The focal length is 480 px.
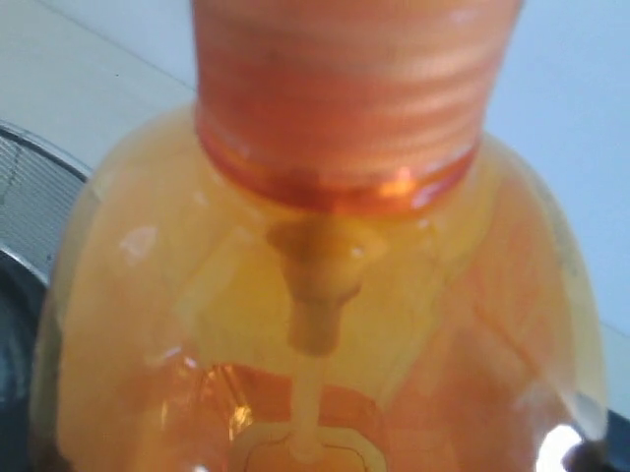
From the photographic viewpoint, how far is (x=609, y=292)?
41.6 cm

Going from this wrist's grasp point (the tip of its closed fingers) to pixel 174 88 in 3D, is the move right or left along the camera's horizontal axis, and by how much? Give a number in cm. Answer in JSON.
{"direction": "left", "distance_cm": 12.2}

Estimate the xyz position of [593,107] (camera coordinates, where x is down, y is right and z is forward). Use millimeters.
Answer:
(-73, 190, 334)

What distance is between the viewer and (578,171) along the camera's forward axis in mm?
364

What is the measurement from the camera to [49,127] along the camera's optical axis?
0.336m

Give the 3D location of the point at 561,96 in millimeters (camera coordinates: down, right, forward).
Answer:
(-81, 171, 337)

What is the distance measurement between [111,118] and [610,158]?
0.367 m

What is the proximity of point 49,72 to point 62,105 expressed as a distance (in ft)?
0.133

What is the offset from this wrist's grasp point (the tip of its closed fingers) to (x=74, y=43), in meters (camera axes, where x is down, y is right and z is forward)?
(-0.177, -0.203, 0.295)

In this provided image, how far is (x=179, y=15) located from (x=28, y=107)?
141 millimetres

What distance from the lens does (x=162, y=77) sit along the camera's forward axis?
0.434 metres

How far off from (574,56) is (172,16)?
30.6 centimetres

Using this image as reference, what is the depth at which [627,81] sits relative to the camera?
1.043 feet

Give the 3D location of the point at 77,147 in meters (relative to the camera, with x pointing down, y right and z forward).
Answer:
(-0.046, -0.161, 0.333)

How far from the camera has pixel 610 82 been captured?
321mm

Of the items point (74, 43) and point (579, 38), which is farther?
point (74, 43)

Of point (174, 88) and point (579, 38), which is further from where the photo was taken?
point (174, 88)

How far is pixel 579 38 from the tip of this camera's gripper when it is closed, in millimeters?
294

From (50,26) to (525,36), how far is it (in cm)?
37.9

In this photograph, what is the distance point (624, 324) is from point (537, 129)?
207 mm

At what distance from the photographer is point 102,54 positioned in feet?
1.381

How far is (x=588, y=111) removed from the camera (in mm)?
337

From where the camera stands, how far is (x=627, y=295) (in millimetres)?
412
